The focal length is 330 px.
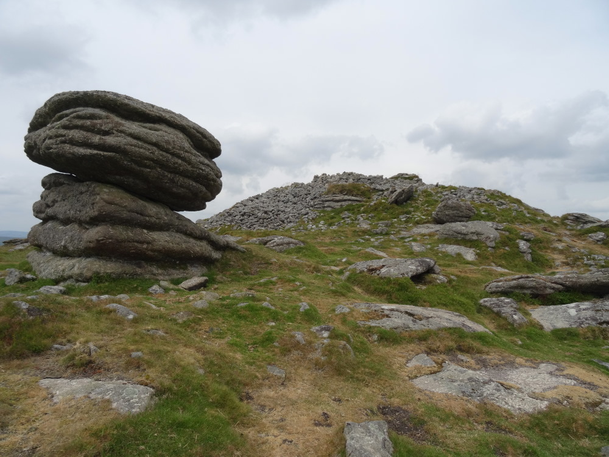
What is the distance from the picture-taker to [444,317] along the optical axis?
20.8 metres

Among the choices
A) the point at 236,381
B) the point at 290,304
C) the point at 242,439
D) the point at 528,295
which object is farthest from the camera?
the point at 528,295

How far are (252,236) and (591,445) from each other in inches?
1688

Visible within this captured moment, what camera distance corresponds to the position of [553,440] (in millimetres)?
11219

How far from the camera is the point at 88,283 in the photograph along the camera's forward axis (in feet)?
66.5

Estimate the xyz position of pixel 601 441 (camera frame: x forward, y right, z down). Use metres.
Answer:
(10.95, 9.98, 7.15)

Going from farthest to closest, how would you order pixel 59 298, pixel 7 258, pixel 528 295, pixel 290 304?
pixel 7 258 → pixel 528 295 → pixel 290 304 → pixel 59 298

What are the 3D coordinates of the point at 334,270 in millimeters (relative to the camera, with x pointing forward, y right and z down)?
(32875, 3043, 4211)

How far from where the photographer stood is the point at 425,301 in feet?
81.5

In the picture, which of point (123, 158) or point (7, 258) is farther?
point (7, 258)

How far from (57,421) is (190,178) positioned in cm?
2102

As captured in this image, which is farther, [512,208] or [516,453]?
[512,208]

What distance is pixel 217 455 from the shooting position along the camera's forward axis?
8469 mm

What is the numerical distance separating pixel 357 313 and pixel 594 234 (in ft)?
154

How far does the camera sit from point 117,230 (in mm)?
22141

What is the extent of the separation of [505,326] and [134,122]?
30.5 metres

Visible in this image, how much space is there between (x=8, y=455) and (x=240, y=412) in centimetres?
586

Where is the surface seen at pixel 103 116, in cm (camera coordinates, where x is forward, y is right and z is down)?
(2303, -1423, -790)

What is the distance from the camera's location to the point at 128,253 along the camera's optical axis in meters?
22.3

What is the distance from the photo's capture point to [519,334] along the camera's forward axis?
2194 cm

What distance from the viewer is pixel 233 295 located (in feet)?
69.3

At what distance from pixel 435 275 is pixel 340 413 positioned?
20525mm

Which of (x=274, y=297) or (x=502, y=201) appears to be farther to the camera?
(x=502, y=201)
